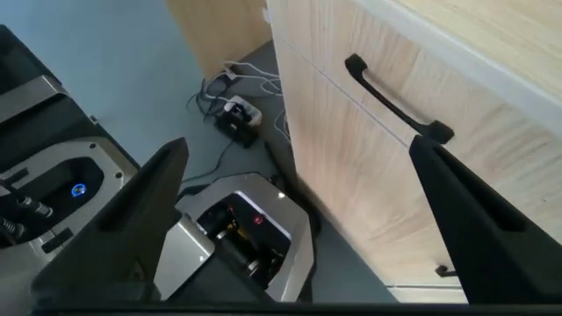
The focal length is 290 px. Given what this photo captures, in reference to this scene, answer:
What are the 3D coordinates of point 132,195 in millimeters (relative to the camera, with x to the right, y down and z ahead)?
(-45, 11, 87)

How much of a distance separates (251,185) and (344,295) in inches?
20.18

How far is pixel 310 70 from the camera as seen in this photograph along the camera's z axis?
0.418 meters

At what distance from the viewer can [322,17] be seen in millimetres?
310

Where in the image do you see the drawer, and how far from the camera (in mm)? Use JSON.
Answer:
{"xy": [396, 97], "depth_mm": 300}

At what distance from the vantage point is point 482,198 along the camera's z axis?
88mm

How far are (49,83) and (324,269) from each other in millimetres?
966

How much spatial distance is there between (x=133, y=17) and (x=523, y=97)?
2010 mm

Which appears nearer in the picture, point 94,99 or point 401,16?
point 401,16

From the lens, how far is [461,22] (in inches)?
8.51

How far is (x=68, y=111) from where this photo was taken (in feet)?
1.208

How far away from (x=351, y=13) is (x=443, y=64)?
97 millimetres

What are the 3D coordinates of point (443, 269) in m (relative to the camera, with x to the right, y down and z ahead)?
(0.304, 0.209, 0.531)

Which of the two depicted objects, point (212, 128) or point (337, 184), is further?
point (212, 128)

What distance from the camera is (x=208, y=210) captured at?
3.115 feet

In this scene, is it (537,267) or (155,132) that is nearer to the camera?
(537,267)

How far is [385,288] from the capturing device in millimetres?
1013

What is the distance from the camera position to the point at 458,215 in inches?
3.53
